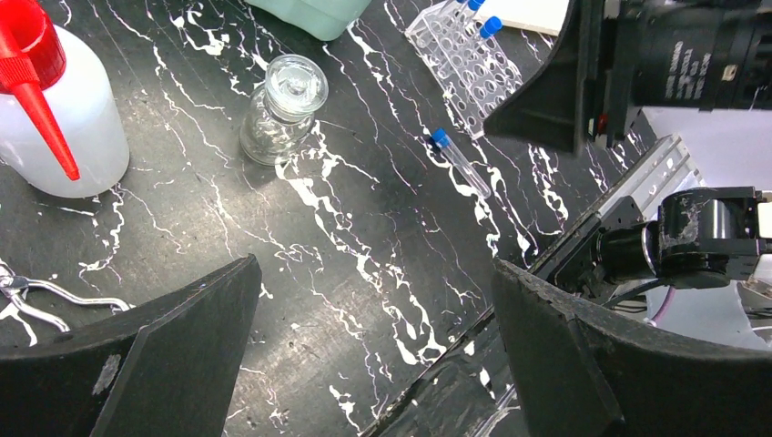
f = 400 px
**Where along the depth axis is the blue cap near x=492, y=26, counting from the camera?**
13.2 in from the camera.

**Exercise: find the lateral displacement from the fingertips to the squeeze bottle near x=66, y=77.**
5.1 in left, approximately.

**In this wrist-cam shot, is the blue cap near x=492, y=26 on the left or the right side of the fingers?**
Right, I think.

**Let me know the depth of the squeeze bottle near x=66, y=77.**
Around 6.4 in.

